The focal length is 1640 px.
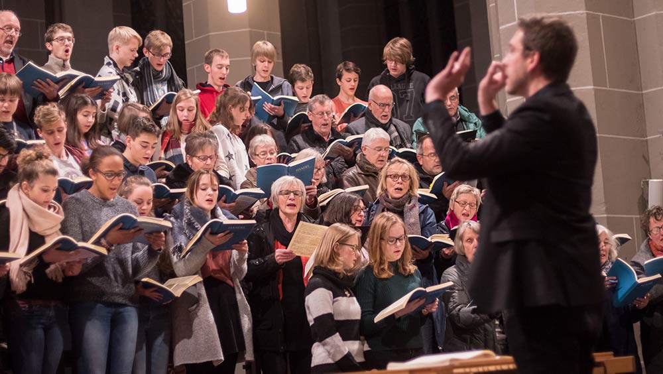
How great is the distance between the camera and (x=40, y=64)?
2081cm

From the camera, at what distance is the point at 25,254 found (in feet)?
25.3

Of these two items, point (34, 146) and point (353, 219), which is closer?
point (34, 146)

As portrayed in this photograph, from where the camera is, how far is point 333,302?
890 cm

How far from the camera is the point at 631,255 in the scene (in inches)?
535

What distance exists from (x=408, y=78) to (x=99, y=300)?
290 inches

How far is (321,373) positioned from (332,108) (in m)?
4.78

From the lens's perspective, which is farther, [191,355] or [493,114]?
[191,355]

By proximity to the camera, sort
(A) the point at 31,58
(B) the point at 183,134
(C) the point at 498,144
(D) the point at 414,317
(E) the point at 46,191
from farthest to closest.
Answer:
(A) the point at 31,58, (B) the point at 183,134, (D) the point at 414,317, (E) the point at 46,191, (C) the point at 498,144

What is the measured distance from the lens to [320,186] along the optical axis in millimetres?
11842

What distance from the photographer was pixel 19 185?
7867mm

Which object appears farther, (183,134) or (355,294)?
(183,134)

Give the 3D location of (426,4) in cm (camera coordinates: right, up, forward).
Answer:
(155, 297, 2670)

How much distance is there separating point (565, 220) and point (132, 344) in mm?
4193

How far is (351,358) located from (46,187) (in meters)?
1.89

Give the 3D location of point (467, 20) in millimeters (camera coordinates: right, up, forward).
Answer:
(2006, 2445, 24161)

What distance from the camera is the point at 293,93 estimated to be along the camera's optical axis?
14.6m

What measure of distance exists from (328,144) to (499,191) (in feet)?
28.0

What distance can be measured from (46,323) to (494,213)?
374 cm

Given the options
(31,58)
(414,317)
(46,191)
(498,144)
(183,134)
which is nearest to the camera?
(498,144)

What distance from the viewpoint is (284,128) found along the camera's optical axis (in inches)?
532

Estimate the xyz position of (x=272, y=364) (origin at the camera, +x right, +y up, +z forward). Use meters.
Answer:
(-0.35, -1.03, 9.54)

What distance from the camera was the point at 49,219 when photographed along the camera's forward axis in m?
7.75
